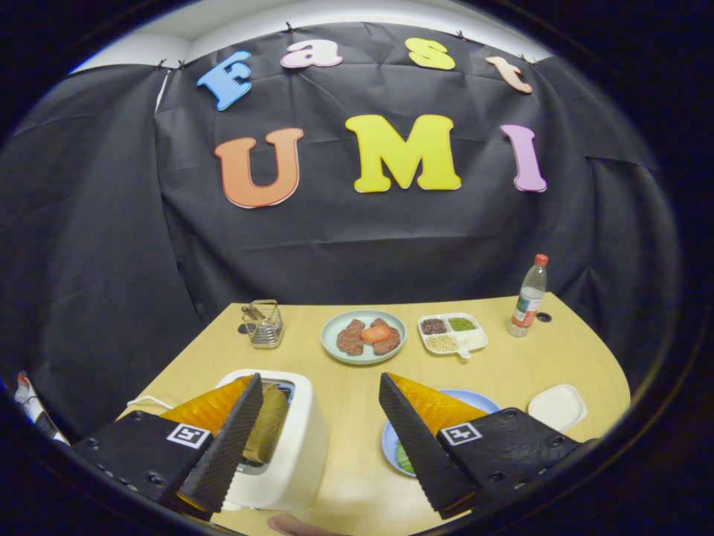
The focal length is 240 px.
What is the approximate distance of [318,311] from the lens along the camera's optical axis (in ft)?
2.38

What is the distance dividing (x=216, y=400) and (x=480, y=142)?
0.97m

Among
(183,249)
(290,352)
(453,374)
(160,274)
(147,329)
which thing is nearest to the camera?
(453,374)

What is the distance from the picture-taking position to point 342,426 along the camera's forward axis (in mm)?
311

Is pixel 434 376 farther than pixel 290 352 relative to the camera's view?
No

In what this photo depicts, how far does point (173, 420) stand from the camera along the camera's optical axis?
0.06m

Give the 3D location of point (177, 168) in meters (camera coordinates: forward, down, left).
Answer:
(0.642, -0.450, 0.667)

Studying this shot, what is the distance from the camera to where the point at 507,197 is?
70.7 centimetres

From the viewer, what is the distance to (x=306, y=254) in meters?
0.79

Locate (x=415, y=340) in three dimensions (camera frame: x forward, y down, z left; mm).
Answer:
(555, 202, -148)

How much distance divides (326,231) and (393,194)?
258 mm

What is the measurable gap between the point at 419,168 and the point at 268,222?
550 mm

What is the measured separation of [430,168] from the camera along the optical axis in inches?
27.75

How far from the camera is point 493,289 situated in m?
0.83

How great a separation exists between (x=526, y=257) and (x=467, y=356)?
61.1 centimetres

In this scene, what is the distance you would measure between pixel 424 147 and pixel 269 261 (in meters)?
0.70

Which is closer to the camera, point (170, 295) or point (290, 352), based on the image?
point (290, 352)

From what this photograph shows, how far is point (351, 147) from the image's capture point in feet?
2.25

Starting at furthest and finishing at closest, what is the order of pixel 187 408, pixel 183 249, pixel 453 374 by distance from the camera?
pixel 183 249 > pixel 453 374 > pixel 187 408

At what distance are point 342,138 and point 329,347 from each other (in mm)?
710

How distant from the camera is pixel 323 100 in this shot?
61.5 cm

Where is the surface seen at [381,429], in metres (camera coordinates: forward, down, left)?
(0.304, 0.299, -0.050)

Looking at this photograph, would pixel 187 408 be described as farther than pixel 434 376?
No
